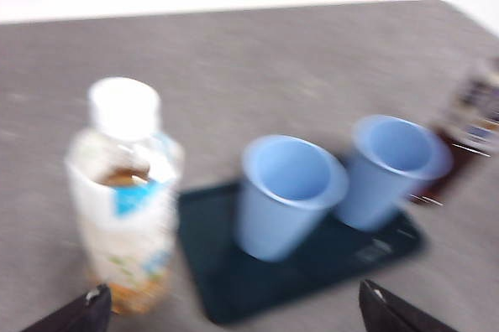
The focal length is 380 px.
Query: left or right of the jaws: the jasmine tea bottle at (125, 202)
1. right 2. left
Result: 2
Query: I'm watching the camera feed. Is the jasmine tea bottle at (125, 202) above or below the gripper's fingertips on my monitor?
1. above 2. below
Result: 1
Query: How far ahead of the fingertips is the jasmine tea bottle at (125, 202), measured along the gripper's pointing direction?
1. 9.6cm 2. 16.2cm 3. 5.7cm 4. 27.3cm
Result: 1
